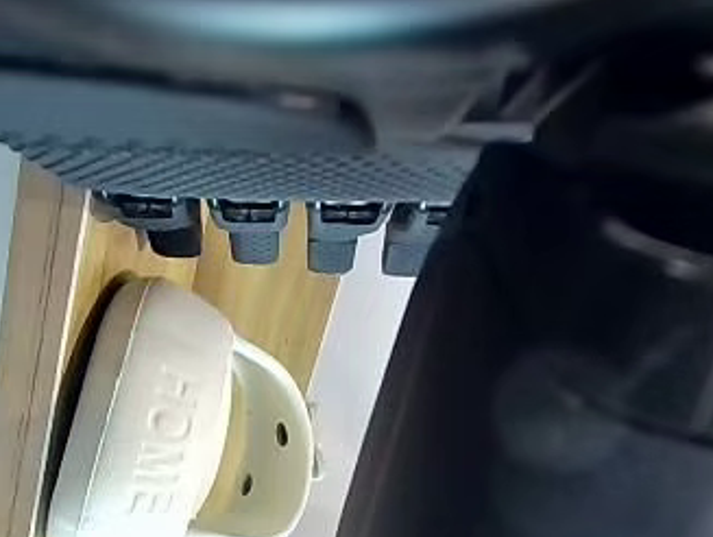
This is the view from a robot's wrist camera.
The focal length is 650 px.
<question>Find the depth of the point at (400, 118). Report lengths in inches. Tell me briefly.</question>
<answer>In camera coordinates, the point at (400, 118) has a depth of 2.5 inches.</answer>
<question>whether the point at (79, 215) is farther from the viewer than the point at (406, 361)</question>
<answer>yes</answer>
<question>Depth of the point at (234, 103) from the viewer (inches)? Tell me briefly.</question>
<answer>The z-distance from the camera to the point at (234, 103) is 2.4 inches.</answer>
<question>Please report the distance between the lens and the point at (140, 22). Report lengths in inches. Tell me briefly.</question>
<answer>The point at (140, 22) has a depth from the camera of 2.1 inches.</answer>
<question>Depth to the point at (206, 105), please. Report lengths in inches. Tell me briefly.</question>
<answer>The camera is separated from the point at (206, 105) by 2.4 inches.</answer>
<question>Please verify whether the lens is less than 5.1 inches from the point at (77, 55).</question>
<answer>yes</answer>
